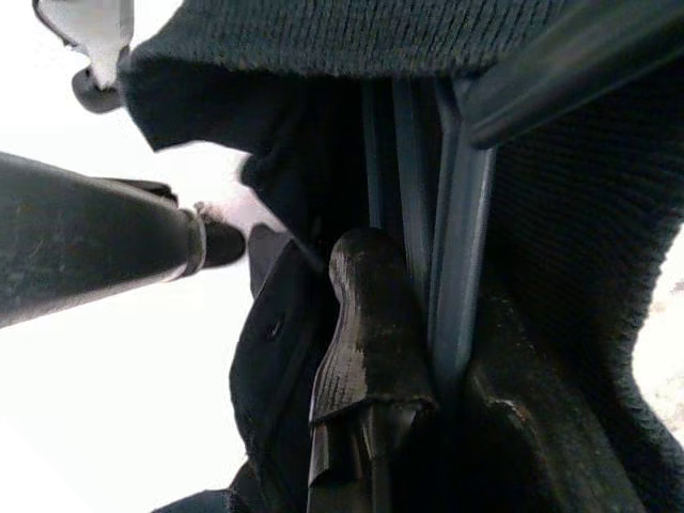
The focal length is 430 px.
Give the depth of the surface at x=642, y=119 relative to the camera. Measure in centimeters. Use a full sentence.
The camera is separated from the surface at x=642, y=119 by 5.7 centimeters.
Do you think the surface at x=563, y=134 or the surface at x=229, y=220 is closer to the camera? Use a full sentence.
The surface at x=563, y=134 and the surface at x=229, y=220 differ in depth, and the closer of them is the surface at x=563, y=134.
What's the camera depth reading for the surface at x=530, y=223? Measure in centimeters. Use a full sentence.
Seen from the camera, the surface at x=530, y=223 lies at a depth of 7.1 centimeters.
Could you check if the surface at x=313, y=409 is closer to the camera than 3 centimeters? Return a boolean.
false
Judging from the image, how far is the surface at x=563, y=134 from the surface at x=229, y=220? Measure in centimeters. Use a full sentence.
The Euclidean distance from the surface at x=563, y=134 to the surface at x=229, y=220 measures 58.8 centimeters.
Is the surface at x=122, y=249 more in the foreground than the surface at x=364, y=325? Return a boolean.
false
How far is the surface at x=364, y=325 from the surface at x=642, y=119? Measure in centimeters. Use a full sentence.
The Euclidean distance from the surface at x=364, y=325 to the surface at x=642, y=119 measures 4.7 centimeters.
